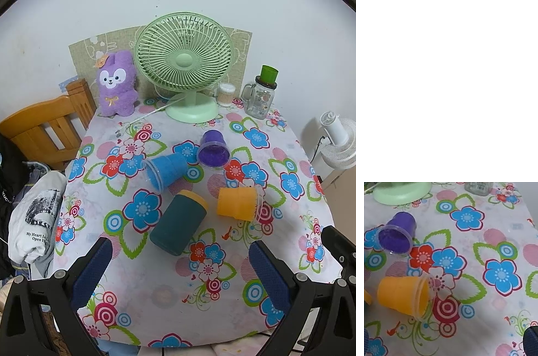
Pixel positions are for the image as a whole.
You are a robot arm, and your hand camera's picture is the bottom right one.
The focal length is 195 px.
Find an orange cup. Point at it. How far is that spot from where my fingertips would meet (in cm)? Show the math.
Where the fingertips would meet: pixel (446, 326), depth ≈ 12.9 cm
Orange cup: pixel (404, 293), depth ≈ 29.0 cm
Ahead = object depth - fingertip depth = 29.0 - 12.9 = 16.1 cm
Right of the fingertips ≈ -6.3 cm
Down from the fingertips ≈ -0.5 cm
Straight-line distance = sqrt(ahead^2 + right^2 + down^2) = sqrt(16.1^2 + (-6.3)^2 + (-0.5)^2) = 17.3 cm
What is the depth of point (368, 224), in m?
0.46
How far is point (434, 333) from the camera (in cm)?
32.1
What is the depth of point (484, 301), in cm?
35.3
